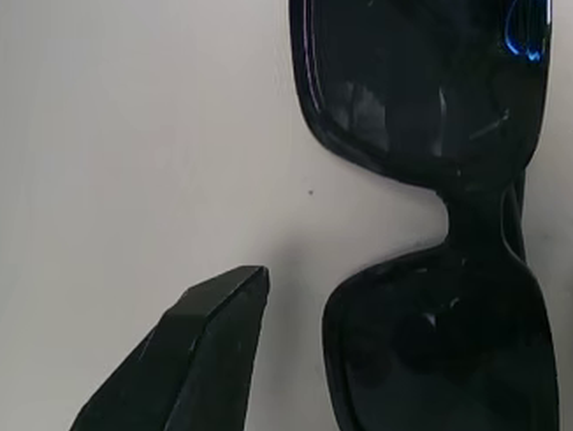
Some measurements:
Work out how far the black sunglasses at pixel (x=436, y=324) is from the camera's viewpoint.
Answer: About 13.8 cm
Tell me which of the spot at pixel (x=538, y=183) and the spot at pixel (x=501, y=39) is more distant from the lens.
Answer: The spot at pixel (x=538, y=183)
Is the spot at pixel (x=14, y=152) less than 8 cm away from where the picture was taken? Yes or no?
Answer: No
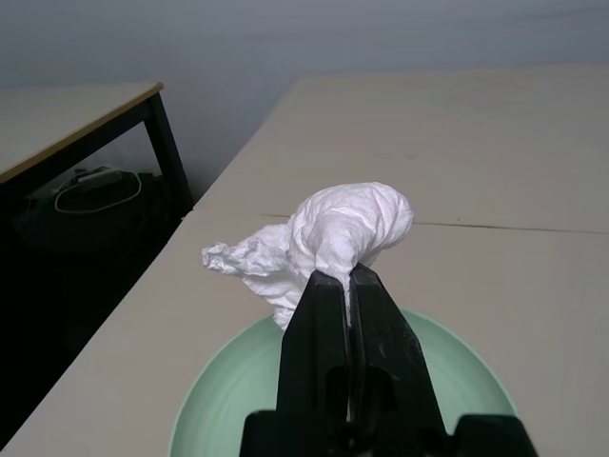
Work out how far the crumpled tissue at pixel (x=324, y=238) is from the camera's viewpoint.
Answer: About 10.9 cm
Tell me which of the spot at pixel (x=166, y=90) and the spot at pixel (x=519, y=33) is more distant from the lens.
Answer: The spot at pixel (x=166, y=90)
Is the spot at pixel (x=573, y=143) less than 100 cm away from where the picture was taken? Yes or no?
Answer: Yes
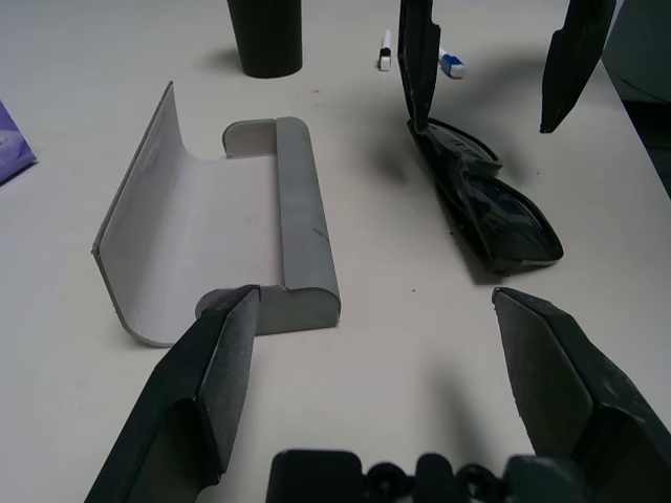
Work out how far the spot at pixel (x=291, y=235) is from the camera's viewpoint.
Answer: About 17.8 cm
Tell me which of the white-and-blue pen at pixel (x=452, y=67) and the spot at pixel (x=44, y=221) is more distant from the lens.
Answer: The white-and-blue pen at pixel (x=452, y=67)
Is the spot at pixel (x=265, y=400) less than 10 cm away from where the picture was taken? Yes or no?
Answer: No
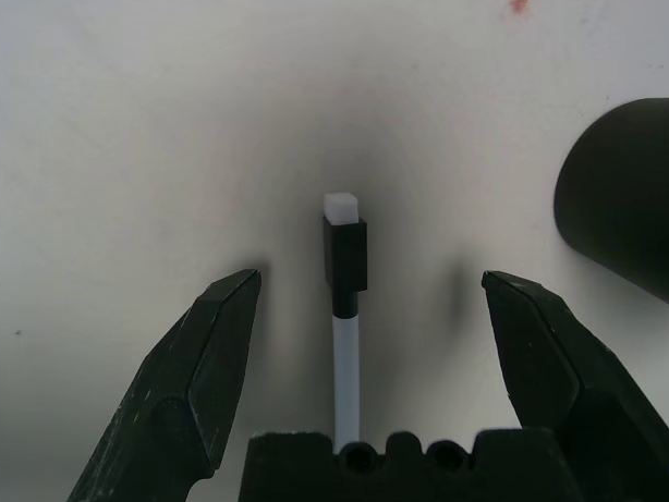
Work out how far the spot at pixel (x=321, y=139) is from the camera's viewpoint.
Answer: About 12.2 cm
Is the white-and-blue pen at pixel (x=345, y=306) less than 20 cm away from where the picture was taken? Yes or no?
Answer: Yes
